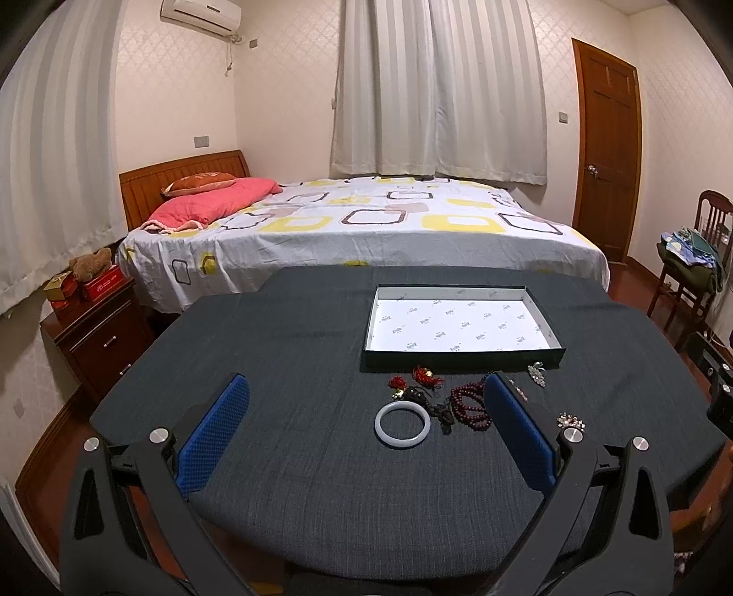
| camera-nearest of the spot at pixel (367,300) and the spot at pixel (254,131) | the spot at pixel (367,300) |
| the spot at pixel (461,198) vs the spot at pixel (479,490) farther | the spot at pixel (461,198) |
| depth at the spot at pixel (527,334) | 45 cm |
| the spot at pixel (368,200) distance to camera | 124 cm |
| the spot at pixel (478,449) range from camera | 28 cm |
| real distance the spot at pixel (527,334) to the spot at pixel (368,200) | 98 cm |
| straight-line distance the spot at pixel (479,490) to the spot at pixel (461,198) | 127 cm |
